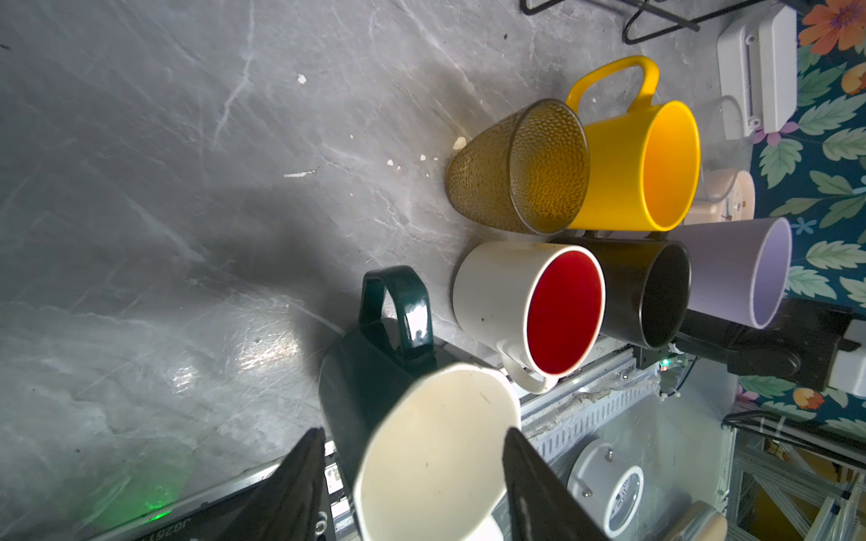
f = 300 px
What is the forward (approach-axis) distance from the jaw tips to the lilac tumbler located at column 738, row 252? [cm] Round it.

16

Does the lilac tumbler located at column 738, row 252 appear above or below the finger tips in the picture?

above

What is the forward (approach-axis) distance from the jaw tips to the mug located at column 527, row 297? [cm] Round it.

9

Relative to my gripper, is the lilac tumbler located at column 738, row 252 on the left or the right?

right

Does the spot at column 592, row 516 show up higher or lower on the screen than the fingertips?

lower

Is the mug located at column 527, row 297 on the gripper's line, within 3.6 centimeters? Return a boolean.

false

